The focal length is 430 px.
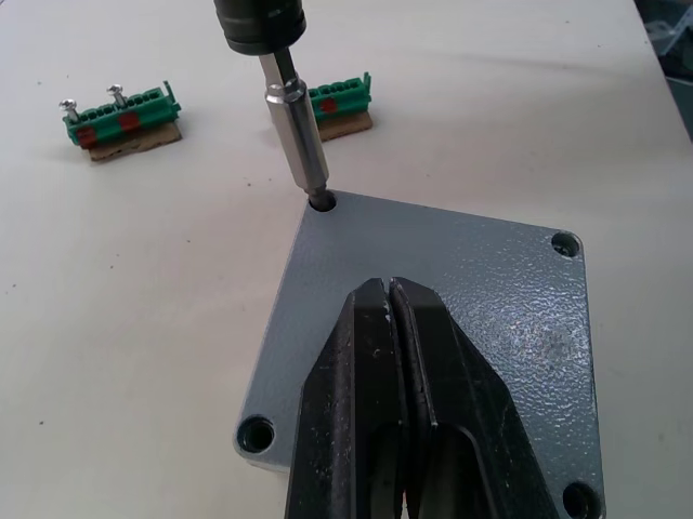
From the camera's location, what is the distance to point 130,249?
0.174 metres

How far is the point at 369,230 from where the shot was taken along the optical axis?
116 mm

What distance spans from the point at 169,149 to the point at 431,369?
0.596 feet

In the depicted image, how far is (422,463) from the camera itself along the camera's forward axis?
6.1 centimetres

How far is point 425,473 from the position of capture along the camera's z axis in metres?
0.061

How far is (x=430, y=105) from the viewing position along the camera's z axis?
0.739ft

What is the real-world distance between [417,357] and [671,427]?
0.451 feet

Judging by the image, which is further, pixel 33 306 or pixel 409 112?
pixel 409 112

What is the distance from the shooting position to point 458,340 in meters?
0.074

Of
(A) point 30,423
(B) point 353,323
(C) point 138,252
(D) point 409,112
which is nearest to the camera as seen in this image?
(B) point 353,323

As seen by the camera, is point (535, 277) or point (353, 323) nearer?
point (353, 323)

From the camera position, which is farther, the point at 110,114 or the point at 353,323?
the point at 110,114

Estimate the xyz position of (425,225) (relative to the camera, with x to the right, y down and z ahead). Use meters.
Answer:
(0.021, -0.009, 0.117)

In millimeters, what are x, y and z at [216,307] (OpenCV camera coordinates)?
(-51, 19, 162)

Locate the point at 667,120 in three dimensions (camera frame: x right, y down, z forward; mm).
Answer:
(174, -75, 231)

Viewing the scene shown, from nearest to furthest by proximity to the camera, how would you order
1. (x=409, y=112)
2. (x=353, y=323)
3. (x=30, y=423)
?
(x=353, y=323) → (x=30, y=423) → (x=409, y=112)

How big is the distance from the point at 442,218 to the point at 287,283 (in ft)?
0.151

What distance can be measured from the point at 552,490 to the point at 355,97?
179 millimetres

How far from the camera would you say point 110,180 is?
19.1 centimetres

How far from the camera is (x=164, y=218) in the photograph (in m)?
0.182

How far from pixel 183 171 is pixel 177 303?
0.067 m

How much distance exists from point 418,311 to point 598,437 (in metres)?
0.050

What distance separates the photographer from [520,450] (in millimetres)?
59
